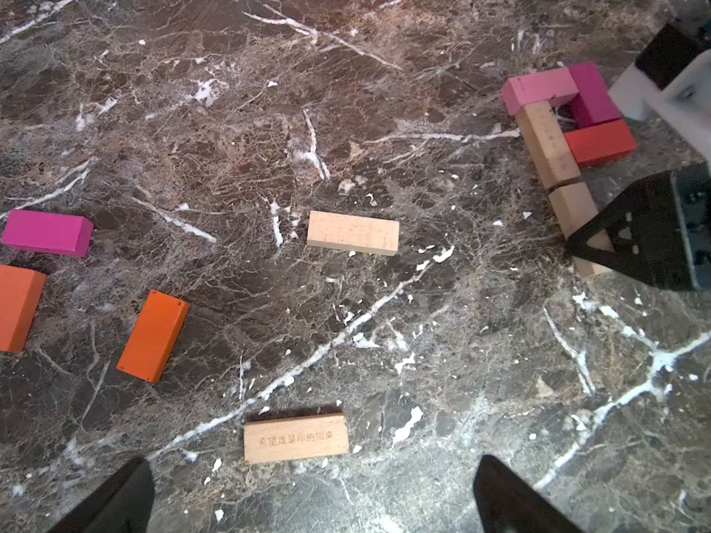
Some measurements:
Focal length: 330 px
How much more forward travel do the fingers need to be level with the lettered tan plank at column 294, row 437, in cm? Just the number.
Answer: 10.4
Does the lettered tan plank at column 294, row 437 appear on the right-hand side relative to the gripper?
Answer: nope
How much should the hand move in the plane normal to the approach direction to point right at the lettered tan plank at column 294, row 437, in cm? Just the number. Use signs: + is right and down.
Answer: (-1.1, 11.0)
